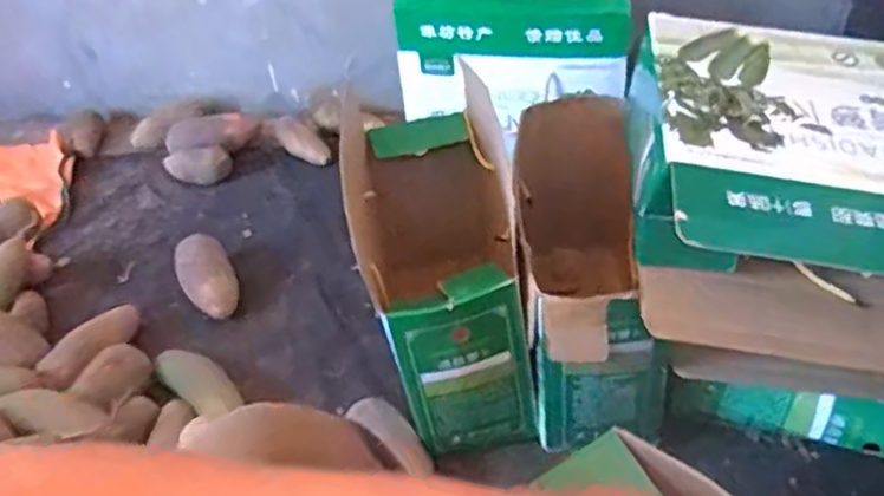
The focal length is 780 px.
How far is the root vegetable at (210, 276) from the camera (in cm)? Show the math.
Opposite edges: (187, 236), (227, 318)
Real size ≈ 14.0 cm
Size in the image = √((227 - 187)² + (318 - 236)²) = 91 px
Distance = focal length × real size / size in the image = 780 × 14.0 / 91 = 120.0 cm
